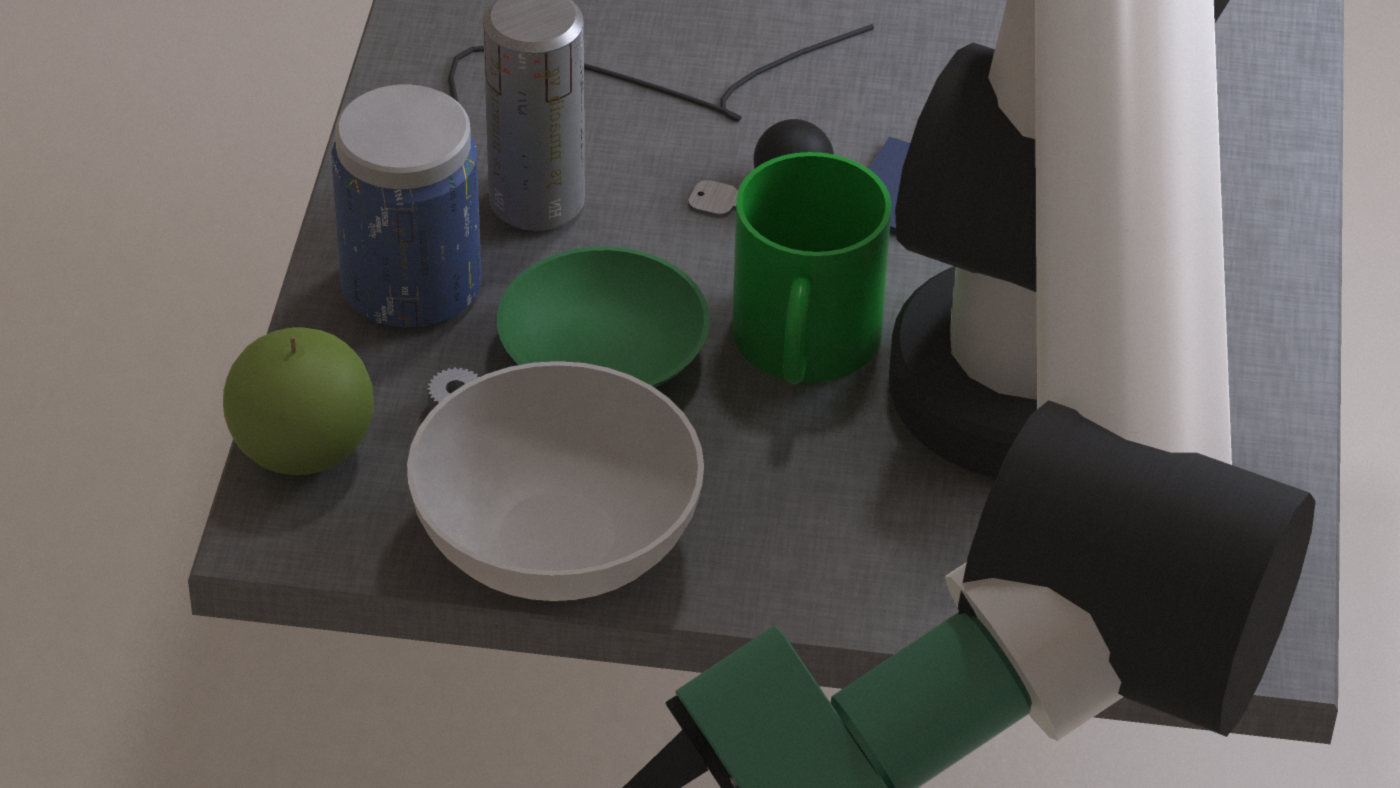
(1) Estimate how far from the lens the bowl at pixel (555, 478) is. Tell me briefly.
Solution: I'd say 1.81 meters.
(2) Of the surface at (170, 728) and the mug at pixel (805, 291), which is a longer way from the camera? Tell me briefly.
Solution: The more distant is the surface at (170, 728).
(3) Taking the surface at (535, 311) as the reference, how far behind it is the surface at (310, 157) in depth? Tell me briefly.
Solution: The surface at (310, 157) is 1.03 meters farther back.
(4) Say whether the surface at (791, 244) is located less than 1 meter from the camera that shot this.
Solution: no
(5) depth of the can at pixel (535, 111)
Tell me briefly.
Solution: Around 1.88 meters.
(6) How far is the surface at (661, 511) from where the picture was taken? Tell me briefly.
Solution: It's 1.78 meters away.
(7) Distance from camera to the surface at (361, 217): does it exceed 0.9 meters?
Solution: yes
